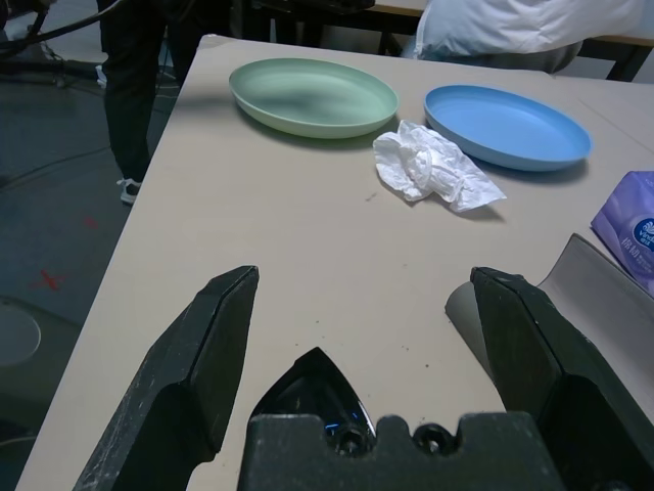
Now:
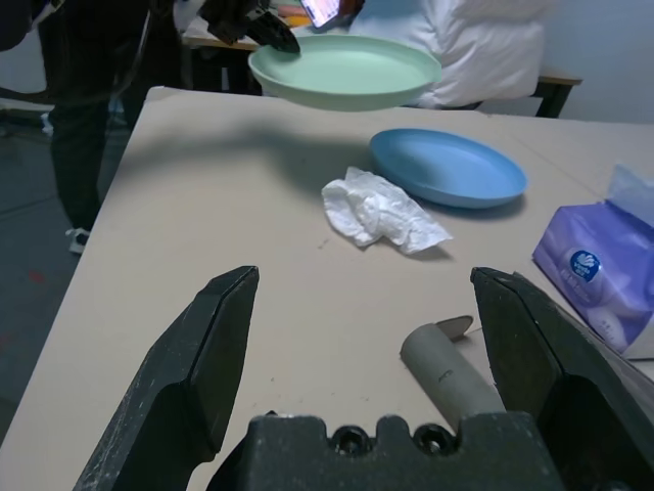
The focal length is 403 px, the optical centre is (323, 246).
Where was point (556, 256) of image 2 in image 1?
[619, 224]
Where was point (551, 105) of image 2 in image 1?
[624, 69]
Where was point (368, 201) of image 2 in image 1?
[420, 155]
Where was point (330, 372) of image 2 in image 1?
[373, 320]
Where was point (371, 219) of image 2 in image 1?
[422, 174]
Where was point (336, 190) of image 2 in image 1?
[388, 143]
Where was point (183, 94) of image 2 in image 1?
[233, 43]
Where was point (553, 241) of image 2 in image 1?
[617, 209]
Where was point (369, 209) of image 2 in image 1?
[421, 163]
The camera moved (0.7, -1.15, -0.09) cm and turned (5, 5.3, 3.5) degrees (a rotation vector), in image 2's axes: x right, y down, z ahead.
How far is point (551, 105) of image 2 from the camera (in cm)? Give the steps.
Same point in image 1: (624, 69)
Lens distortion: small
With the camera's turn undone = (624, 69) rotated by (-5, -5.3, -3.5) degrees = (552, 103)
Parallax in y = 103 − 105 = -2 px, too small to triangulate
Estimated depth ≈ 143.7 cm
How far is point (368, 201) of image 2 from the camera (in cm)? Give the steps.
Same point in image 1: (420, 155)
Lens distortion: small
With the camera's turn undone = (420, 155) rotated by (-5, -5.3, -3.5) degrees = (376, 188)
Parallax in y = 188 − 201 = -13 px
Pixels from centre = 188 − 246 = -58 px
Depth = (focal length × move down − pixels from centre × move ahead) / parallax = (403 × (-1.15) − (-58) × (-0.09)) / (-13) = (-463.45 − 5.22) / (-13) = -468.67 / (-13) = 36.1 cm
